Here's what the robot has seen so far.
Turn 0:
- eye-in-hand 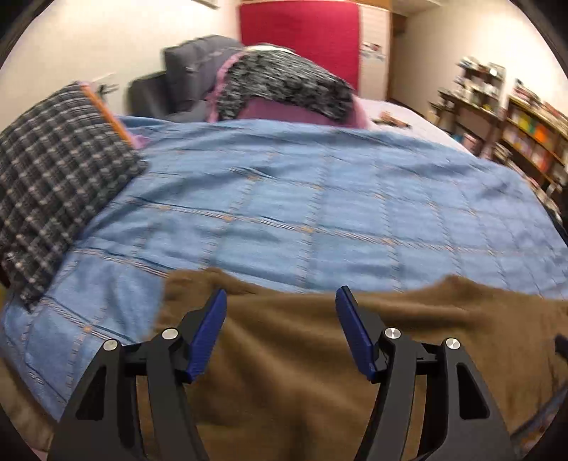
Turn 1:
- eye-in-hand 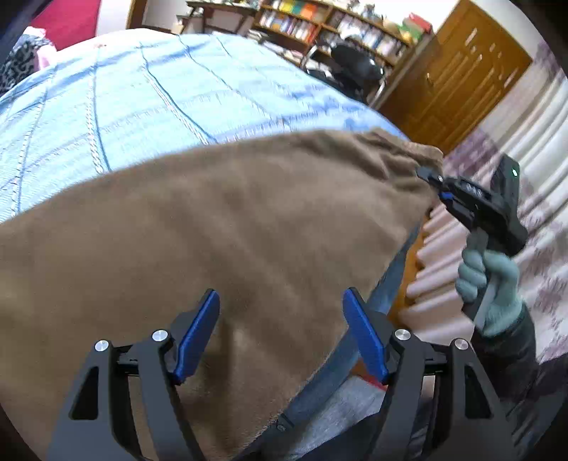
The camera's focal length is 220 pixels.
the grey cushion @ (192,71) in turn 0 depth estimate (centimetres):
88.8
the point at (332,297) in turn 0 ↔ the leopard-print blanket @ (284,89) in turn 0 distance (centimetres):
94.1
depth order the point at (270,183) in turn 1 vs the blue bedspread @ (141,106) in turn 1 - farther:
blue bedspread @ (141,106) in turn 1
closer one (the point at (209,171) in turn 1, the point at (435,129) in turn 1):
point at (209,171) in turn 1
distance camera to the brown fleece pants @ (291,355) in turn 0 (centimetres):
17.6
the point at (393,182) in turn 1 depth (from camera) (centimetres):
26.6
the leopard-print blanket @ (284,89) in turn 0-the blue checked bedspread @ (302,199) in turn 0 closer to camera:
blue checked bedspread
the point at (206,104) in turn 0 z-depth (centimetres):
113.0
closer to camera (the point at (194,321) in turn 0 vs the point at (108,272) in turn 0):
point at (194,321) in turn 0
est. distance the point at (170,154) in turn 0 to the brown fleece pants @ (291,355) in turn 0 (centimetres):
56.9
